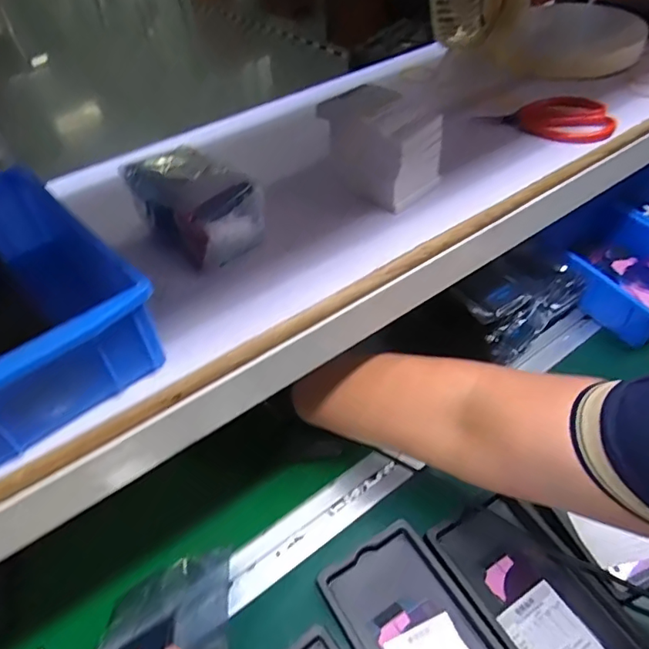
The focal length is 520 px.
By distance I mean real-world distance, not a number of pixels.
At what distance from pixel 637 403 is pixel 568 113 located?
32.8 cm

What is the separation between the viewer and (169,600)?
35.3cm

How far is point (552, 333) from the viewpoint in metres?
0.62

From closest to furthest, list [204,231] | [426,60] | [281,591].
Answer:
[204,231], [281,591], [426,60]

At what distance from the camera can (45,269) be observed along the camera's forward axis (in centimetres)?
40.1

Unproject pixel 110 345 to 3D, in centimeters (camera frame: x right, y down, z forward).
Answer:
(-11.2, 1.1, 27.3)

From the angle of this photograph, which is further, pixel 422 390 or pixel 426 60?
pixel 426 60

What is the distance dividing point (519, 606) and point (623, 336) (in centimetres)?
34.1

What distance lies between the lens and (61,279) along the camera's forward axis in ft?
1.33

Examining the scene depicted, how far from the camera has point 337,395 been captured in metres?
0.43

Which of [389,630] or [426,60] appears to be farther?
[426,60]

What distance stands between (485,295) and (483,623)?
0.29m

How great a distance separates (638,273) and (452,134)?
0.30 metres

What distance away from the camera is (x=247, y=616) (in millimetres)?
422

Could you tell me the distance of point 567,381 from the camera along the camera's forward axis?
1.178 feet

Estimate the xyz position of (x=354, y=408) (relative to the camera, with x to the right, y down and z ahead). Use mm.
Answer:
(25, 68, 424)

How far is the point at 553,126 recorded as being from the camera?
0.49 m

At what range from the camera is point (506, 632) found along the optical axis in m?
0.40

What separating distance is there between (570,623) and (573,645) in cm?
1.6

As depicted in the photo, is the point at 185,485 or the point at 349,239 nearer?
the point at 349,239

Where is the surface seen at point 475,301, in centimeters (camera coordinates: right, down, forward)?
(14.8, -2.2, 50.9)

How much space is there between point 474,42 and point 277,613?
0.63m

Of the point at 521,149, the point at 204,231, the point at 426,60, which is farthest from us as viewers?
the point at 426,60
